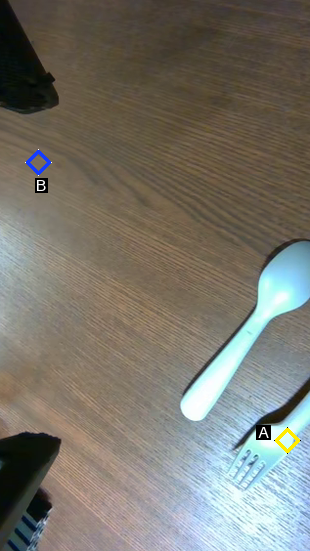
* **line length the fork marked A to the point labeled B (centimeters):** 30.8
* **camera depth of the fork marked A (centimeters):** 22.1
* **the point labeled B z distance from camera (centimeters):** 29.6
